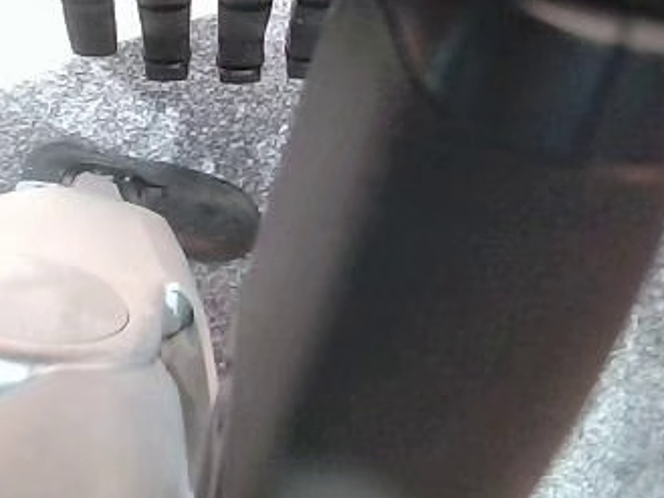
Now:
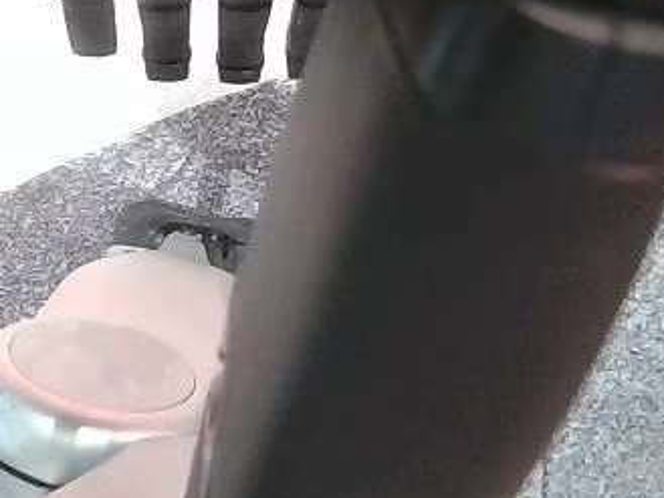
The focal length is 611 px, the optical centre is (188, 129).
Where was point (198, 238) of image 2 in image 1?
[110, 179]
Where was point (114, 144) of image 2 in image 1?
[26, 81]
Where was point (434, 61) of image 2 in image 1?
on the gripper
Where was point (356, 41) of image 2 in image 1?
on the gripper
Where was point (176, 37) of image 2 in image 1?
on the gripper
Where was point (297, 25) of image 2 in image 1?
on the gripper
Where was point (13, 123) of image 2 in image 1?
out of view
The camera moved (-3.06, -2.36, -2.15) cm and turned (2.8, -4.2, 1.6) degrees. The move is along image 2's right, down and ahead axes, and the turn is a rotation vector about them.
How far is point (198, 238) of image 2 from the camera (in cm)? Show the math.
Same point in image 1: (110, 179)
Lens distortion: small
Corrected for the turn = (110, 179) rotated by (-2.8, 4.2, -1.6) degrees = (157, 210)
Parallax in x = 157 - 198 = -41 px
Pixels from centre = 157 - 188 = -31 px
Depth = (focal length * move right - pixels from centre * move ahead) / parallax = (611 * (-3.06) - (-31) * (-2.15)) / (-41) = (-1869.66 - 66.65) / (-41) = -1936.31 / (-41) = 47.2 cm
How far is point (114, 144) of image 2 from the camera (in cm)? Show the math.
Same point in image 1: (26, 81)
Lens distortion: small
Corrected for the turn = (26, 81) rotated by (-2.8, 4.2, -1.6) degrees = (73, 115)
Parallax in x = 73 - 114 = -41 px
Pixels from centre = 73 - 188 = -115 px
Depth = (focal length * move right - pixels from centre * move ahead) / parallax = (611 * (-3.06) - (-115) * (-2.15)) / (-41) = (-1869.66 - 247.25) / (-41) = -2116.91 / (-41) = 51.6 cm
